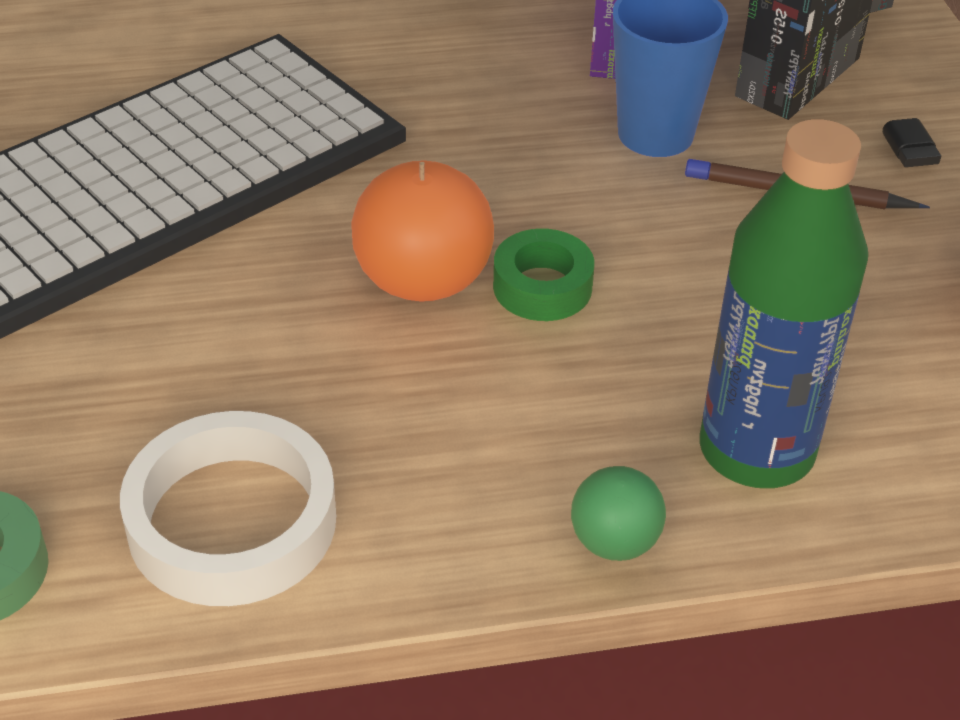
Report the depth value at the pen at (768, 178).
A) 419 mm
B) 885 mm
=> B) 885 mm
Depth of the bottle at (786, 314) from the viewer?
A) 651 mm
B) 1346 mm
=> A) 651 mm
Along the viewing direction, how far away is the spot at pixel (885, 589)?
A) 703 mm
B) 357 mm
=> A) 703 mm
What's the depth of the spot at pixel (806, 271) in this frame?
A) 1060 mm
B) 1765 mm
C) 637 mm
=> C) 637 mm
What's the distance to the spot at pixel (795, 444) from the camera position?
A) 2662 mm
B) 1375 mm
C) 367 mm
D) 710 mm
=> D) 710 mm
